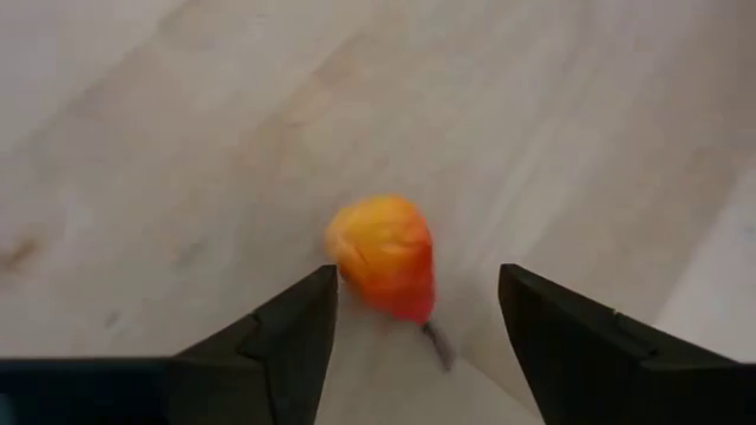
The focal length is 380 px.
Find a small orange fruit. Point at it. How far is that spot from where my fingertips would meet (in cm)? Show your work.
Where the fingertips would meet: at (416, 278), depth ≈ 10.9 cm
Small orange fruit: at (384, 256), depth ≈ 10.3 cm
Ahead = object depth - fingertip depth = 10.3 - 10.9 = -0.6 cm
Right of the fingertips ≈ -0.9 cm
Down from the fingertips ≈ -0.7 cm
Distance = √(ahead² + right² + down²) = √((-0.6)² + (-0.9)² + (-0.7)²) = 1.3 cm
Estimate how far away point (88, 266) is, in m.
0.112
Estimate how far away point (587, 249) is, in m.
0.136
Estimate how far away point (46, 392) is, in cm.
3.5
